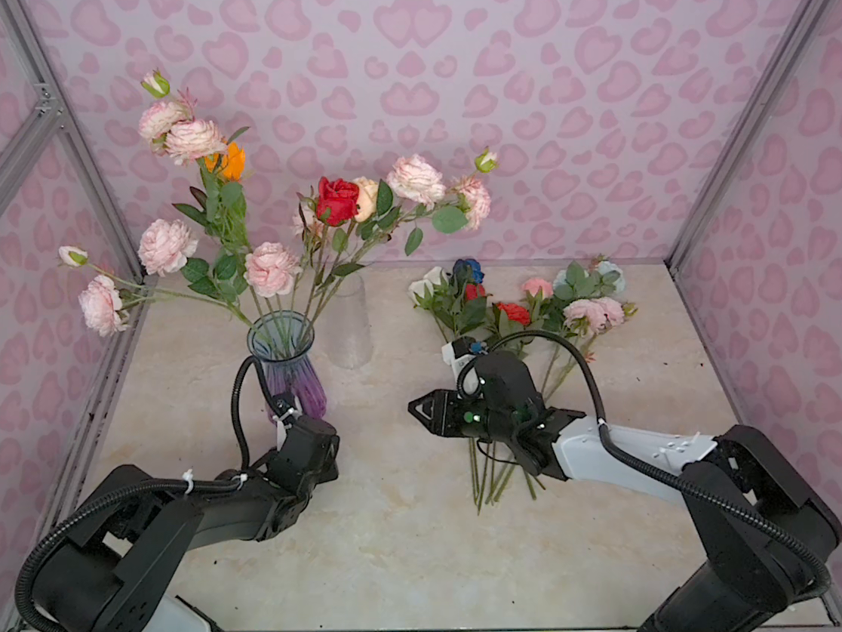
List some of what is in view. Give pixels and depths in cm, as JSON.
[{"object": "diagonal aluminium frame strut", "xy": [39, 131], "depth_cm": 88.5}]
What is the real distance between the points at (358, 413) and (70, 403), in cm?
52.7
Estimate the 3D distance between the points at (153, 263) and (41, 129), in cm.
37.9
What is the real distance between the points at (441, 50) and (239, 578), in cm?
88.0
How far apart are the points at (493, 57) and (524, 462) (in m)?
0.655
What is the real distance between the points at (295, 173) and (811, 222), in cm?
88.6
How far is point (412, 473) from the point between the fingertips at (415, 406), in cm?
12.0
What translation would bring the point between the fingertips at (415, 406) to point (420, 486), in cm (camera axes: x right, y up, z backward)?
1.0, -13.4, -2.1
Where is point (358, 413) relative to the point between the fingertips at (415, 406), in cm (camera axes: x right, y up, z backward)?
-9.4, -3.0, -10.7
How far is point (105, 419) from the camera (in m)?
1.020
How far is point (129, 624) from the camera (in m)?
0.452
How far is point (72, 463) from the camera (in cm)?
99.0
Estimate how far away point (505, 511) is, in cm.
89.4
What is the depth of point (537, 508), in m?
0.894
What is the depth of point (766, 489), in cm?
51.3
